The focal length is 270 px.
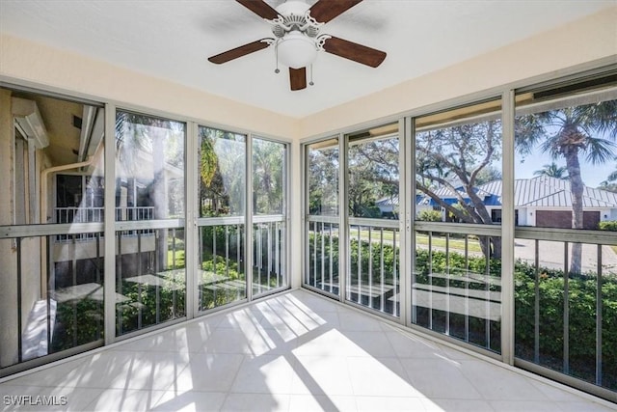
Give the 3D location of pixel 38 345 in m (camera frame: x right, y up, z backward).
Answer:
(-2.09, -1.08, -2.08)

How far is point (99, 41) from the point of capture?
194 centimetres

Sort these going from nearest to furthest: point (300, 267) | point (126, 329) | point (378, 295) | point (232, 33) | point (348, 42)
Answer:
point (348, 42)
point (232, 33)
point (126, 329)
point (378, 295)
point (300, 267)

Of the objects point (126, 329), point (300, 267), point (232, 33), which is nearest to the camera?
point (232, 33)

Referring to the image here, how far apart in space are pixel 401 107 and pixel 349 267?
187 centimetres

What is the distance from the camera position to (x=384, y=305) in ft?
9.56

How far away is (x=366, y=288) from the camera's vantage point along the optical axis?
3109mm

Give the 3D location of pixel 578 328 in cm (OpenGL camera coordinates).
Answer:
(188, -85, -187)

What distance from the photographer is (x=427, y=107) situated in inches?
95.7

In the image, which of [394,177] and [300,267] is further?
[300,267]

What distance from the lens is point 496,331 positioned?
2.13 metres

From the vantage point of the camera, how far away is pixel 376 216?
2.95 m

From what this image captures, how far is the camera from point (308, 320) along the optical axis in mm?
2777

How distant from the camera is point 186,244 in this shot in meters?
2.78

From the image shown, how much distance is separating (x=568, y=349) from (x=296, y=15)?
282cm

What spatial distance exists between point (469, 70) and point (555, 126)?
29.6 inches

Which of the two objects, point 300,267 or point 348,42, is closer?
point 348,42

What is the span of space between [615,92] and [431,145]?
45.0 inches

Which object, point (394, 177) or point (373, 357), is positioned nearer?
point (373, 357)

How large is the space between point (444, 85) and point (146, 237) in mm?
3060

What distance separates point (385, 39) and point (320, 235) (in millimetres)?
2372

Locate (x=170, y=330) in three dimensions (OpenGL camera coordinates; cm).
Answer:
(-132, -119, -257)

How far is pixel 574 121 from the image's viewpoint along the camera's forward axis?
5.96 feet
